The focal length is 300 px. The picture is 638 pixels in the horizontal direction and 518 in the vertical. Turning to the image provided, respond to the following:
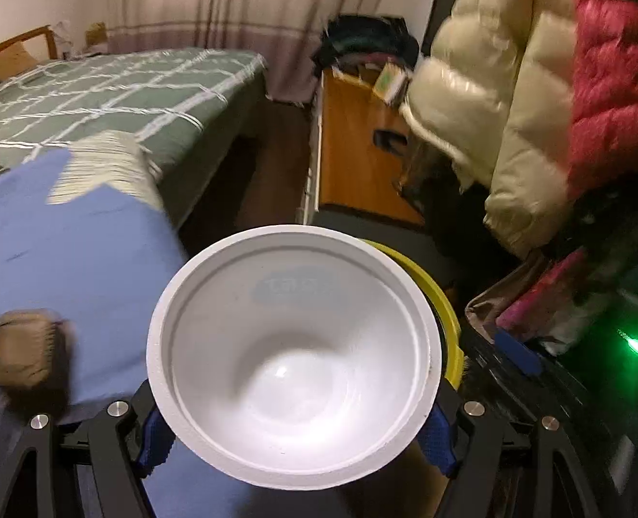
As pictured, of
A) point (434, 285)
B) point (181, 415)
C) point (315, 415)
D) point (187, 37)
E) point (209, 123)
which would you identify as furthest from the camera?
point (187, 37)

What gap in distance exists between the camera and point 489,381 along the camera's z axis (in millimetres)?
139

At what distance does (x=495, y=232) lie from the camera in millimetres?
318

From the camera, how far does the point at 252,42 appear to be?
2091 millimetres

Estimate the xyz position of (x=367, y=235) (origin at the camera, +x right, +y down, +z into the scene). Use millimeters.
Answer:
(109, -53, 654)

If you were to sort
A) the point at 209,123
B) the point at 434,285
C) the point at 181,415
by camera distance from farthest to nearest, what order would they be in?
1. the point at 209,123
2. the point at 434,285
3. the point at 181,415

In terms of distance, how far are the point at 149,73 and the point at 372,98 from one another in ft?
3.76

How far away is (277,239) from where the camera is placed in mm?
111

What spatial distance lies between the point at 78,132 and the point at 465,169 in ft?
3.27

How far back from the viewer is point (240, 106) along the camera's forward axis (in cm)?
132.3

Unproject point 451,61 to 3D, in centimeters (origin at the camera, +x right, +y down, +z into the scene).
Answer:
(18.1, -25.9, 29.8)

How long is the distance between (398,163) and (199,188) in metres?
0.72

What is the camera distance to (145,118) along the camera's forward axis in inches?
28.50

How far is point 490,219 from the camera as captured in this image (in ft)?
1.02

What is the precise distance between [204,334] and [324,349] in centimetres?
4.8

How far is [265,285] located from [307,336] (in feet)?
0.09

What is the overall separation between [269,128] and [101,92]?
1.49m

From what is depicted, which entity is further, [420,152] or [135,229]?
[420,152]

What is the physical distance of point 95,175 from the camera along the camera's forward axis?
0.25 m

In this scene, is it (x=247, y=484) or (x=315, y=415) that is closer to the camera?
(x=315, y=415)

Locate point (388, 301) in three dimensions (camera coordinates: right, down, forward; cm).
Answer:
(2.6, 1.6, 10.8)

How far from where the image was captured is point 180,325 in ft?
0.30
